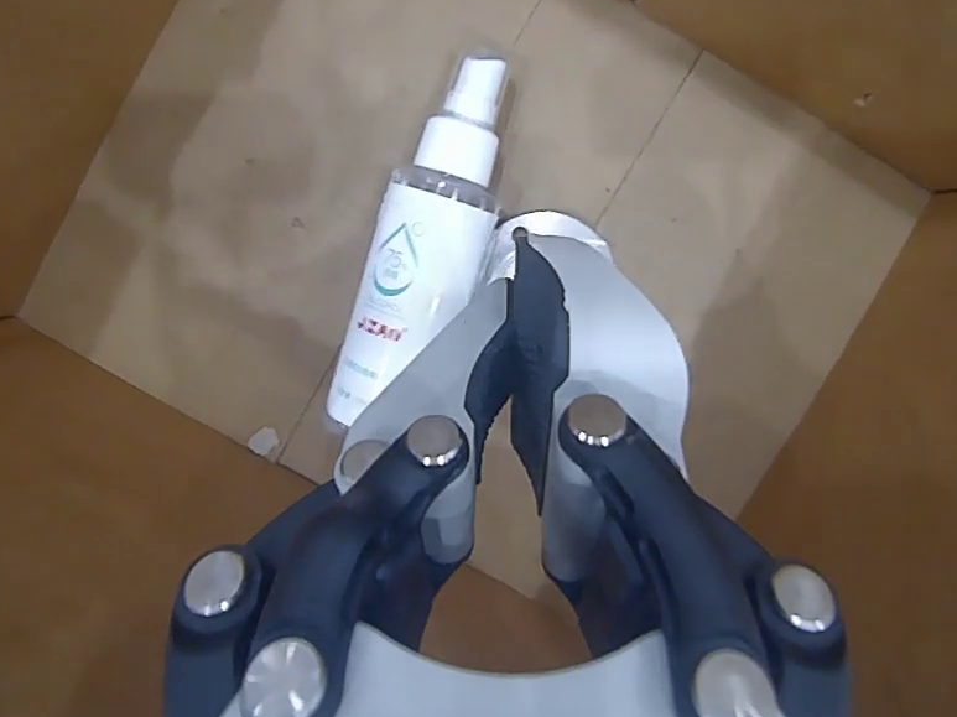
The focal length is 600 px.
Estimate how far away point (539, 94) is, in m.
0.223
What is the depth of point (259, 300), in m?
0.227
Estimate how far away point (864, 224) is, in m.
0.230
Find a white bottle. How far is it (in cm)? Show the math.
Position in the image: (437, 212)
Edges: (375, 229), (486, 261)
Size in the image = √((486 - 375)² + (261 - 229)²) = 116 px
Real size ≈ 3.8 cm
Depth = focal length × real size / size in the image = 600 × 3.8 / 116 = 19.7 cm
